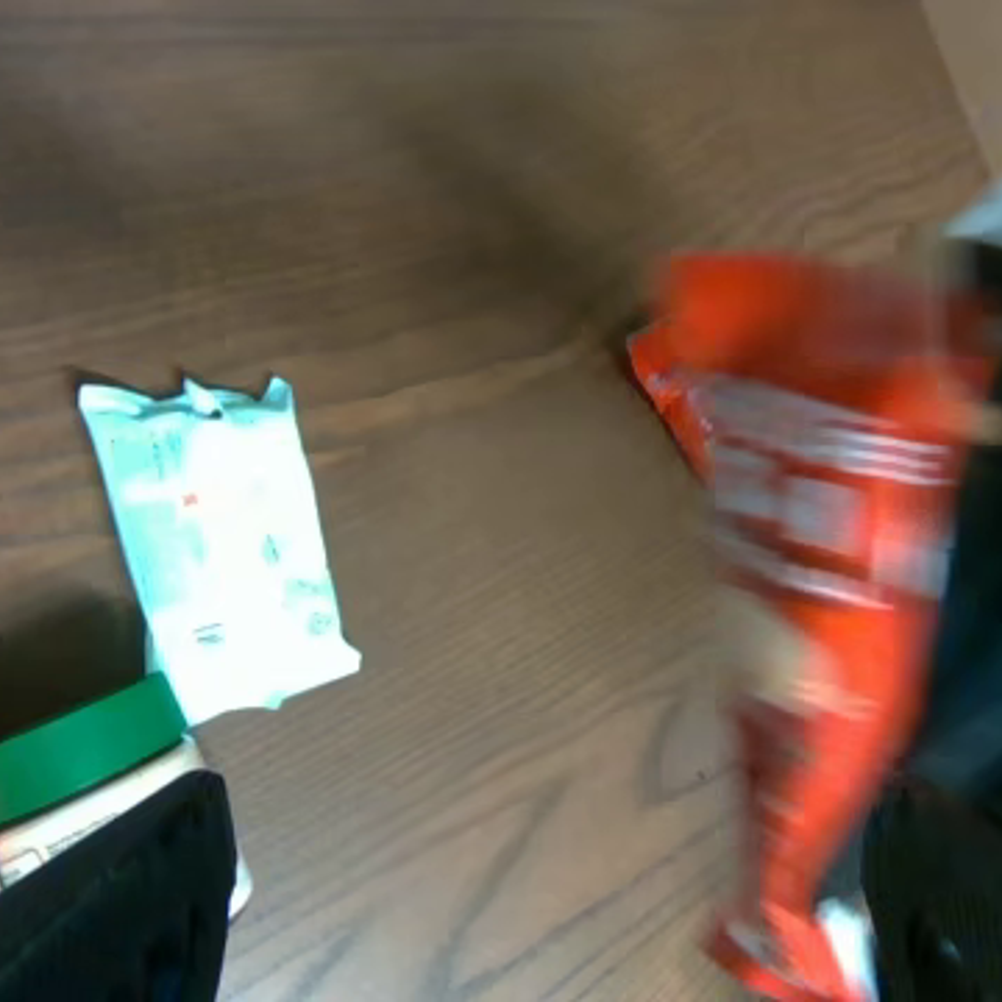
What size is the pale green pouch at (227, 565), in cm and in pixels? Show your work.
True span: about 12.8 cm
Endpoints: (184, 392), (262, 706)
Span in pixels = sqrt((262 - 184)^2 + (706 - 392)^2) = 324 px
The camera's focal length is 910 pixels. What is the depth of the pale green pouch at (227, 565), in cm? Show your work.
Distance = focal length * true span / span in pixels = 910 * 12.8 / 324 = 36.0 cm
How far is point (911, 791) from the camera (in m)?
0.09
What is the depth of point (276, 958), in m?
0.35
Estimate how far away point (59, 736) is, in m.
0.27
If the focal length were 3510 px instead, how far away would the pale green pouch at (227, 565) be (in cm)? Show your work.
Distance = focal length * true span / span in pixels = 3510 * 12.8 / 324 = 138.7 cm
